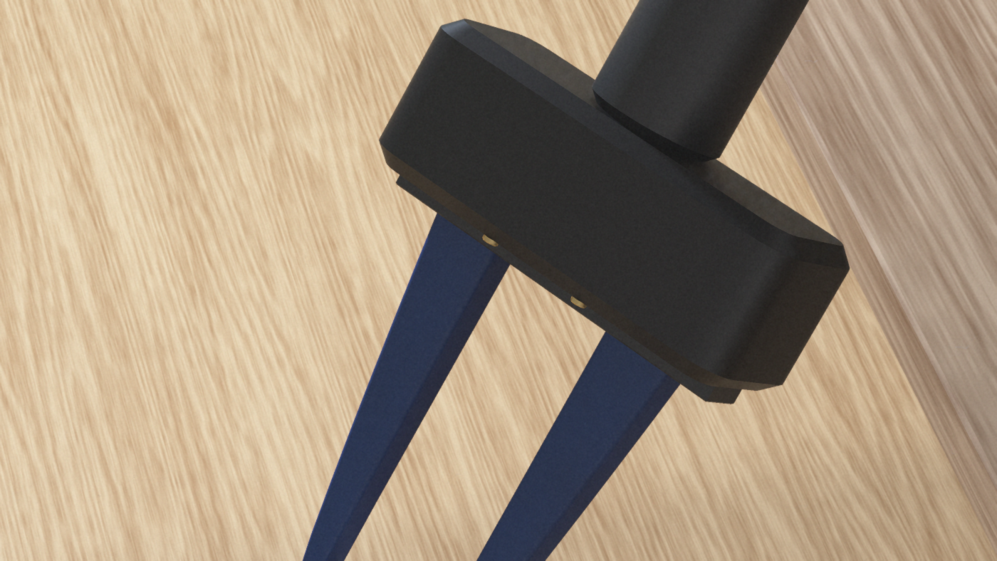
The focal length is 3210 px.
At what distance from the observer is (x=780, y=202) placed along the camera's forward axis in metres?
0.908

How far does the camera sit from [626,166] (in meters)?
0.881

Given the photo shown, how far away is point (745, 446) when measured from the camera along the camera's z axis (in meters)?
2.278

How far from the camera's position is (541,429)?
2271 mm

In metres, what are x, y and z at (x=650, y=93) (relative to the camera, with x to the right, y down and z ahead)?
(0.042, -0.052, 0.887)

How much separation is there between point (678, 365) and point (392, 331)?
104 millimetres

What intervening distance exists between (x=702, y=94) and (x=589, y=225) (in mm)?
48

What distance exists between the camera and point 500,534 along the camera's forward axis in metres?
0.916

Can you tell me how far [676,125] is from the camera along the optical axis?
888 millimetres

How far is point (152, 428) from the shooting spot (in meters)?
2.238

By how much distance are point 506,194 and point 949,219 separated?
0.577 m

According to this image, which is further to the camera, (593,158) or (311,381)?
(311,381)

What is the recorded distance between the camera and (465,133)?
90.8 centimetres

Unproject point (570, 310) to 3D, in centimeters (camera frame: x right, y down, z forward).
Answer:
(5.3, 2.2, 235.9)

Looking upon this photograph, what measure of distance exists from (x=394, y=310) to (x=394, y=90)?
0.242 metres

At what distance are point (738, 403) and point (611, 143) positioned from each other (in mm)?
1435

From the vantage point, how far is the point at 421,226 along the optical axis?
240.7 centimetres

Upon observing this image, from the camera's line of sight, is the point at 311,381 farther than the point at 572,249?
Yes

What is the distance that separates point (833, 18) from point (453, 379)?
2.663 ft

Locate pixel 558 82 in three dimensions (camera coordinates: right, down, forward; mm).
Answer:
(17, -56, 903)

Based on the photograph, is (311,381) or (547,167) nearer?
(547,167)
